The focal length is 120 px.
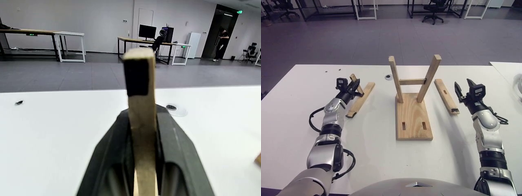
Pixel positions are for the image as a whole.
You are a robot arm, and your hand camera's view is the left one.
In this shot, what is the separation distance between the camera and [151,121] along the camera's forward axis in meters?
0.061

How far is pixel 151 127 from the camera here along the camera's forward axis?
0.063 m

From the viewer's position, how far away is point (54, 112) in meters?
0.281

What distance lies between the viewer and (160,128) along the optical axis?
6.3 cm

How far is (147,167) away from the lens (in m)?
0.076

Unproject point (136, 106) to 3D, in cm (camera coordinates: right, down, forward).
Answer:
(0.0, 0.1, 5.9)

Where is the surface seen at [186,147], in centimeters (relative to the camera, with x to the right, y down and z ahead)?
(2.4, 2.0, 5.7)

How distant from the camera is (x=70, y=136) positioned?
22.8 cm

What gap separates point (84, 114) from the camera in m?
0.284

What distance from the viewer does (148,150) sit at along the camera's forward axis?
0.225 ft

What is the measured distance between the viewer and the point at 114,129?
0.066m
